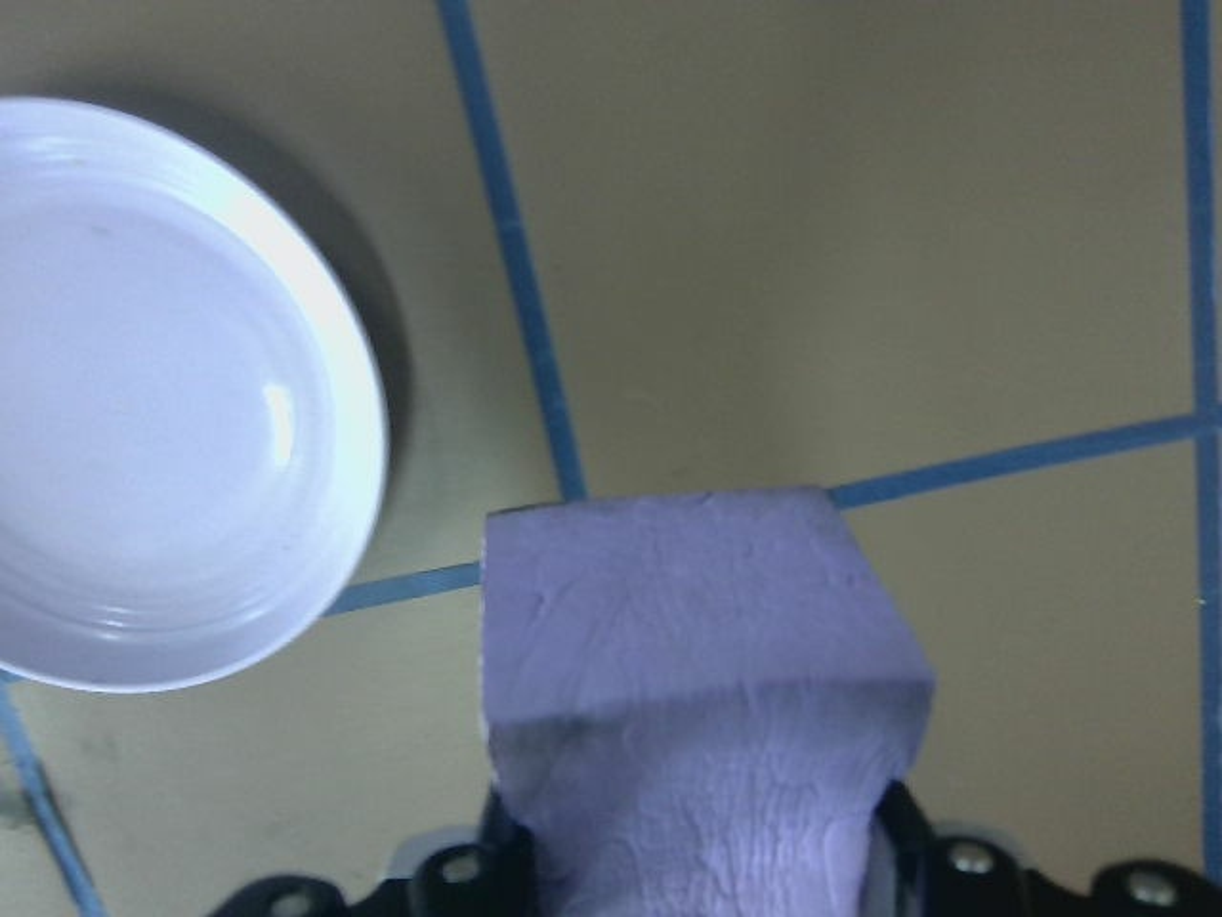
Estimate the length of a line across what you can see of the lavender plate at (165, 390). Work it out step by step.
Actual span ≈ 18.2 cm
Edges: (194, 146), (194, 684)
Apparent span = 684 - 146 = 538 px
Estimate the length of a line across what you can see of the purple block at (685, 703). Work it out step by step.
Actual span ≈ 6.4 cm
Edges: (484, 703), (930, 703)
Apparent span = 930 - 484 = 446 px
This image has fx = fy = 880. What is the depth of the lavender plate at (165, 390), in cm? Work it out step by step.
Depth = focal length · actual span / apparent span = 880 · 18.2 / 538 = 29.8 cm
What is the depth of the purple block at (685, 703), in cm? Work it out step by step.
Depth = focal length · actual span / apparent span = 880 · 6.4 / 446 = 12.6 cm
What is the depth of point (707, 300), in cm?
31.3
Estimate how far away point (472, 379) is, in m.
0.32
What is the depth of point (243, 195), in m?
0.28
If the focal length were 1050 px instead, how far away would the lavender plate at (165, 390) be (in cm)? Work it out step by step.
Depth = focal length · actual span / apparent span = 1050 · 18.2 / 538 = 35.5 cm
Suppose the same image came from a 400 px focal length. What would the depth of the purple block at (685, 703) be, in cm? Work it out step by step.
Depth = focal length · actual span / apparent span = 400 · 6.4 / 446 = 5.7 cm
